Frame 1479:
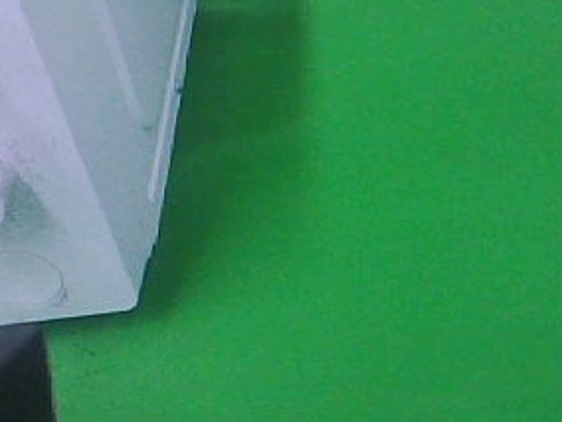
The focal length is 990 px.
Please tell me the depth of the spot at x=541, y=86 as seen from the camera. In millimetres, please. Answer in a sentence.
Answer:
As far as I can tell, the spot at x=541, y=86 is 552 millimeters from the camera.
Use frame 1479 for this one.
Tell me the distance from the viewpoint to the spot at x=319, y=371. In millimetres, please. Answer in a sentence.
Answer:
Relative to the camera, the spot at x=319, y=371 sits at a depth of 439 millimeters.
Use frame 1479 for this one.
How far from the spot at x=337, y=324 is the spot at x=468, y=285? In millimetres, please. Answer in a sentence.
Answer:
The vector from the spot at x=468, y=285 to the spot at x=337, y=324 has a length of 63 millimeters.
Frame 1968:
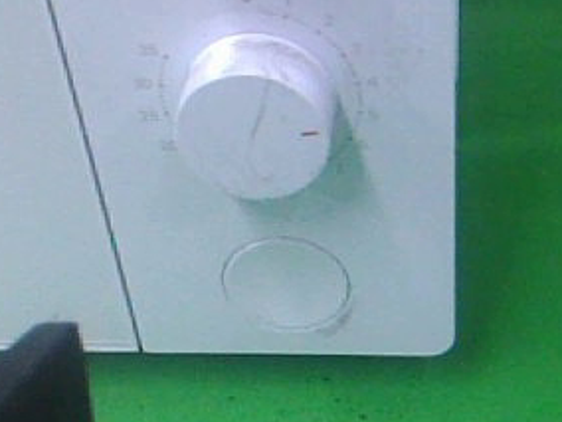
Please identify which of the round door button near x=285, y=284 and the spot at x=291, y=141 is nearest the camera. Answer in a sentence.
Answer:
Of the round door button near x=285, y=284 and the spot at x=291, y=141, the lower depth value goes to the spot at x=291, y=141.
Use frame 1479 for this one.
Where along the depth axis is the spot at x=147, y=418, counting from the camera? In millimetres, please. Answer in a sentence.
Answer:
The distance between the lens and the spot at x=147, y=418 is 436 millimeters.
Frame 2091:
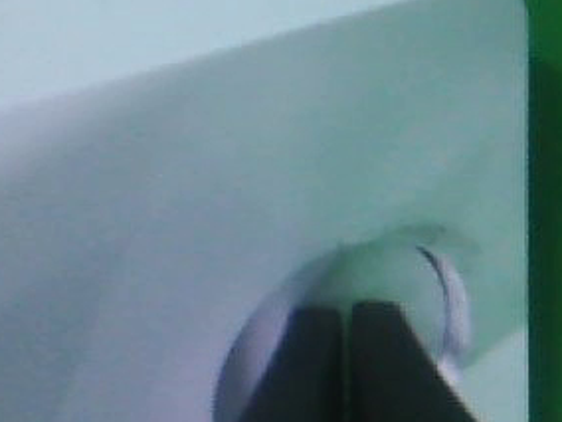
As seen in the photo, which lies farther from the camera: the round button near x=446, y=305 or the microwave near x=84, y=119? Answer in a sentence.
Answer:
Out of the round button near x=446, y=305 and the microwave near x=84, y=119, the one further from the camera is the round button.
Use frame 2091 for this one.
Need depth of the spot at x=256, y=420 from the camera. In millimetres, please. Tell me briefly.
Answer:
The scene depth at the spot at x=256, y=420 is 90 millimeters.
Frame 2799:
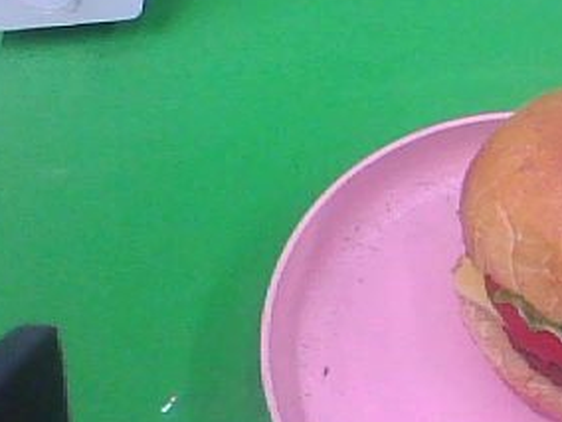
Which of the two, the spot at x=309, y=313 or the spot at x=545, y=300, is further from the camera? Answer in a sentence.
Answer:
Between the spot at x=309, y=313 and the spot at x=545, y=300, the greater distance from the camera belongs to the spot at x=309, y=313.
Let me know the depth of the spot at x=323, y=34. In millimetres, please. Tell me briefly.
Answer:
The spot at x=323, y=34 is at a depth of 525 millimeters.
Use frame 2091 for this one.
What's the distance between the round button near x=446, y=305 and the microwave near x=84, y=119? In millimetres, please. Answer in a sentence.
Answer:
The round button near x=446, y=305 and the microwave near x=84, y=119 are 54 millimeters apart.
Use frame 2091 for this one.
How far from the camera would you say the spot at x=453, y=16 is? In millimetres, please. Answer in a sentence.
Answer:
The camera sees the spot at x=453, y=16 at a depth of 108 millimeters.
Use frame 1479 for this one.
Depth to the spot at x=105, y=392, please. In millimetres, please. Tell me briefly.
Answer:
The depth of the spot at x=105, y=392 is 449 millimeters.
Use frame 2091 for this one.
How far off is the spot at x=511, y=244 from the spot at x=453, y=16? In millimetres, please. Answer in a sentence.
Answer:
The Euclidean distance from the spot at x=453, y=16 to the spot at x=511, y=244 measures 33 millimeters.
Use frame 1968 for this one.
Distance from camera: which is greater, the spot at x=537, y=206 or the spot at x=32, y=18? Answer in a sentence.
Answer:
Comparing the spot at x=537, y=206 with the spot at x=32, y=18, the object at greater depth is the spot at x=537, y=206.
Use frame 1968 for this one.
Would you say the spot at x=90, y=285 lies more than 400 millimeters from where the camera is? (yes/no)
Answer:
No
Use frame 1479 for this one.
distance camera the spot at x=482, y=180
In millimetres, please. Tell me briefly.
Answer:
The scene depth at the spot at x=482, y=180 is 506 millimeters.
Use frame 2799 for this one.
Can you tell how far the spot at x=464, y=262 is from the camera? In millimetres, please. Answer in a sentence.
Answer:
The camera's distance to the spot at x=464, y=262 comes out to 383 millimeters.
